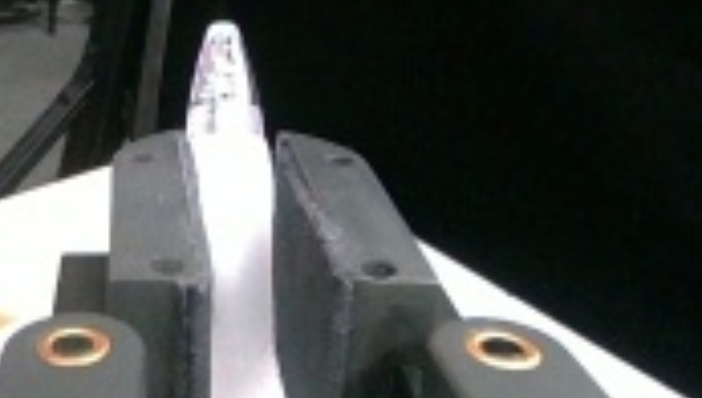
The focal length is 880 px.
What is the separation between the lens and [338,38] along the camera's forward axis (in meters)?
1.345

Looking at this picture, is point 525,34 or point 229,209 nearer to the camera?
point 229,209

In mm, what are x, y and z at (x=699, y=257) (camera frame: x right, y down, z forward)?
(414, 70, 1203)

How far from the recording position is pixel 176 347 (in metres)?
0.076

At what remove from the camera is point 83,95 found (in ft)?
4.631

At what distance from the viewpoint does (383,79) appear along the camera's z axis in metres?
1.327

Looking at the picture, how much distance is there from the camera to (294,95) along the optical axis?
1395mm

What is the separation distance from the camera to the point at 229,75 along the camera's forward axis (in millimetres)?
105

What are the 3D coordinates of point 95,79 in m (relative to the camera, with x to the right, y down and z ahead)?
(-0.419, -0.196, 1.394)

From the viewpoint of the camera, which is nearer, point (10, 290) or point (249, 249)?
point (249, 249)

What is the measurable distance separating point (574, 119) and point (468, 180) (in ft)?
0.538

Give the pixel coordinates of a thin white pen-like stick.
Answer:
(225, 172)

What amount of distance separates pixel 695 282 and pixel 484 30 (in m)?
0.409

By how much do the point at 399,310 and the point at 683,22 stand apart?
3.813ft

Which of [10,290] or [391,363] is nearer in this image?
[391,363]

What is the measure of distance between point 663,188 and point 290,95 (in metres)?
0.535

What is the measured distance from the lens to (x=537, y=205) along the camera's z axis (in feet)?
4.173

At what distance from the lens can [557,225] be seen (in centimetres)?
126.7
